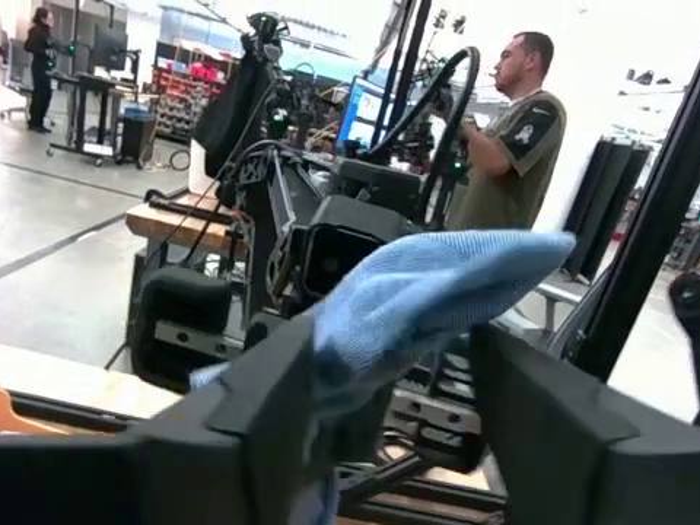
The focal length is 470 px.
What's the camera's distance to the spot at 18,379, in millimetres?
It's about 637 millimetres away.
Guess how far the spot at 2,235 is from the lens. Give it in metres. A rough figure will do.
That's 2.98 metres.
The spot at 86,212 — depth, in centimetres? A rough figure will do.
Roughly 378 centimetres.
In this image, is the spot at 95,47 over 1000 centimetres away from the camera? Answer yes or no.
no
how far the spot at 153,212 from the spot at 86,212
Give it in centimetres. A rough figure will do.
Somewhere around 271 centimetres.
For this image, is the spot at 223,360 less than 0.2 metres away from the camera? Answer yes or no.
no
